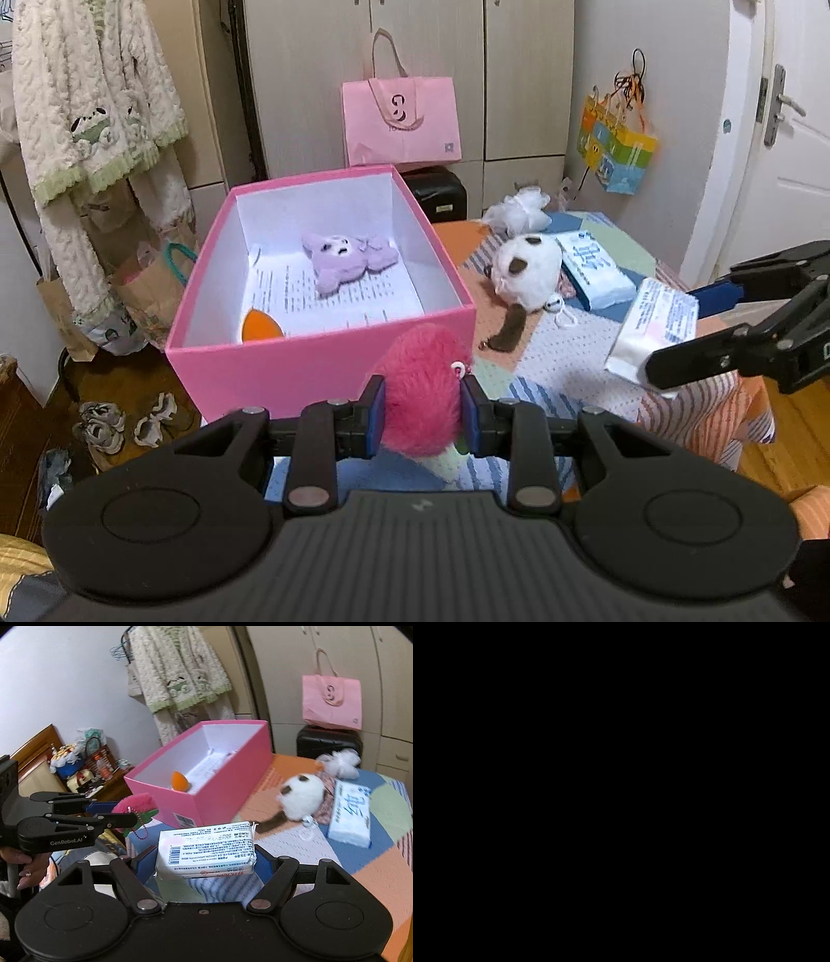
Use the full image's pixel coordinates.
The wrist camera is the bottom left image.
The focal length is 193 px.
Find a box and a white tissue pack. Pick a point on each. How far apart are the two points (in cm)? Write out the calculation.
Box: pixel (222, 789), depth ≈ 30.6 cm
White tissue pack: pixel (206, 848), depth ≈ 13.2 cm
Offset across the image ≈ 6.3 cm
Depth offset = 30.6 - 13.2 = 17.4 cm
Distance = √(offset across the image² + depth offset²) = √(6.3² + 17.4²) = 18.5 cm
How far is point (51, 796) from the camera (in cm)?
20.0
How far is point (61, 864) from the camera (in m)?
0.74
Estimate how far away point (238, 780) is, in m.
0.34
